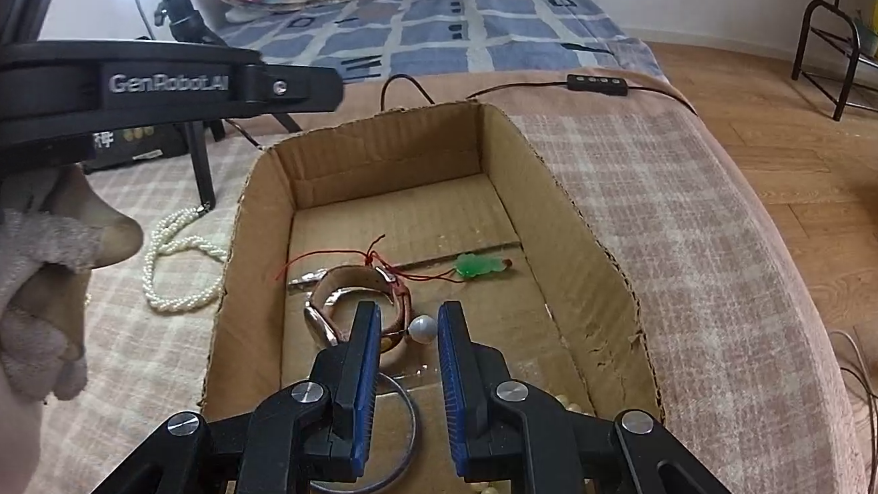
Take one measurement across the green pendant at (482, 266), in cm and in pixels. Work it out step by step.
Physical size ≈ 3.4 cm
Edge pixels: (454, 266), (511, 266)
Size in the image = 511 - 454 = 57 px
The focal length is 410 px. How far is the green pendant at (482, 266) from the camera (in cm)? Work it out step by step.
Depth = focal length × physical size / size in the image = 410 × 3.4 / 57 = 24.5 cm
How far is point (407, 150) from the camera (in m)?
0.30
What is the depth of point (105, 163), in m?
0.43
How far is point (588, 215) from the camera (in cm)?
26.8
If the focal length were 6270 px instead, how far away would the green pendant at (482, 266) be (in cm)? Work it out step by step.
Depth = focal length × physical size / size in the image = 6270 × 3.4 / 57 = 374.0 cm
